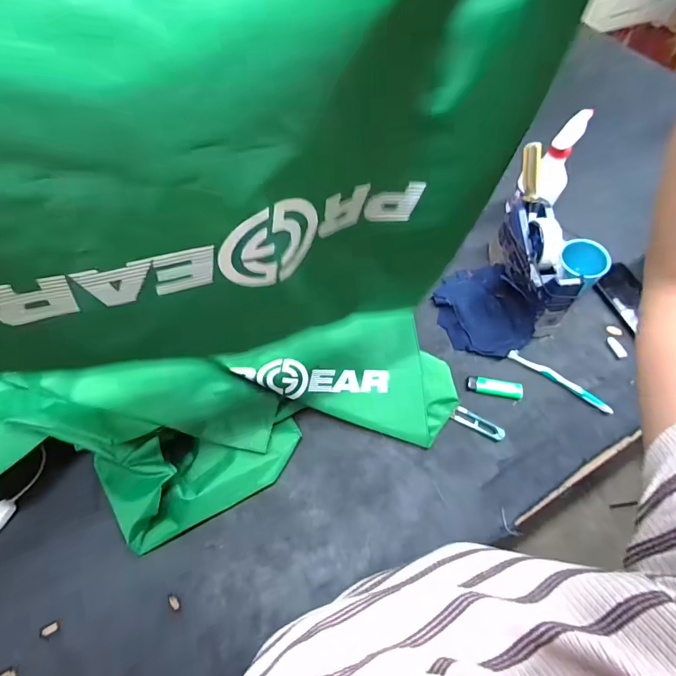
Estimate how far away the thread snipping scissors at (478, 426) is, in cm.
54.0
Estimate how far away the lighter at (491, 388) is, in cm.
56.2
